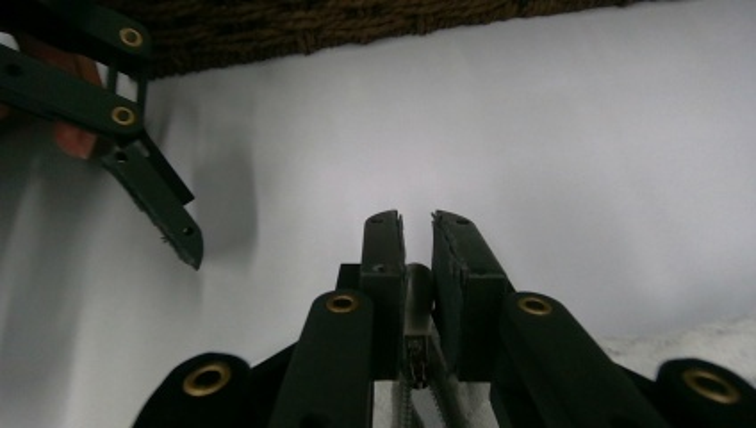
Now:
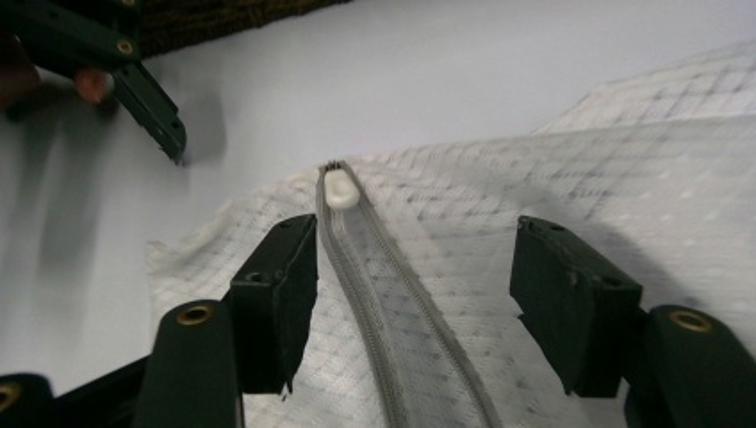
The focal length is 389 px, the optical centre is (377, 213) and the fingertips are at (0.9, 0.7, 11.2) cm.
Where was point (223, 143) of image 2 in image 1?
[253, 232]
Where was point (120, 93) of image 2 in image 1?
[113, 175]
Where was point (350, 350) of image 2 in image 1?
out of view
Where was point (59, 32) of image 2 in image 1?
[25, 96]
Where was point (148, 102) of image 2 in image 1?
[152, 201]
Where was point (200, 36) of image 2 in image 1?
[230, 59]
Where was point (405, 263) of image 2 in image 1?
out of view
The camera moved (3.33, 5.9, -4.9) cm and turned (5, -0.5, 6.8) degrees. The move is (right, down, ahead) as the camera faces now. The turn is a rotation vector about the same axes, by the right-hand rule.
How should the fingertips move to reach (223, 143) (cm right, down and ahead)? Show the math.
Same point in image 1: (253, 232)
Lens distortion: small
With the camera's turn undone = (253, 232) rotated by (-5, 0.5, -6.8) degrees = (261, 281)
Shift in y = 281 - 143 = 138 px
Pixels from centre = 281 - 213 = 68 px
Depth = (focal length * move down - pixels from centre * move ahead) / shift = (389 * 5.9 - 68 * (-4.9)) / 138 = (2295.1 - (-333.2)) / 138 = 2628.3 / 138 = 19.0 cm
Right of the camera = (x - centre x) * depth / focal length = (223 - 377) * 19.0 / 389 = -7.5 cm
Down from the camera = (y - centre y) * depth / focal length = (143 - 213) * 19.0 / 389 = -3.4 cm
Offset = (right, down, depth) - fingertips = (-7.5, -3.4, 19.0) - (0.9, 0.7, 11.2) = (-8.4, -4.1, 7.8) cm
Would closing now pinch that exact spot? no
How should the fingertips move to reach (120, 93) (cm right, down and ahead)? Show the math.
Same point in image 1: (113, 175)
Lens distortion: small
With the camera's turn undone = (113, 175) rotated by (-5, 0.5, -6.8) degrees = (118, 240)
Shift in y = 240 - 93 = 147 px
Pixels from centre = 240 - 213 = 27 px
Depth = (focal length * move down - pixels from centre * move ahead) / shift = (389 * 5.9 - 27 * (-4.9)) / 147 = (2295.1 - (-132.3)) / 147 = 2427.4 / 147 = 16.5 cm
Right of the camera = (x - centre x) * depth / focal length = (120 - 377) * 16.5 / 389 = -10.9 cm
Down from the camera = (y - centre y) * depth / focal length = (93 - 213) * 16.5 / 389 = -5.1 cm
Offset = (right, down, depth) - fingertips = (-10.9, -5.1, 16.5) - (0.9, 0.7, 11.2) = (-11.8, -5.8, 5.3) cm
Would closing now pinch that exact spot? no
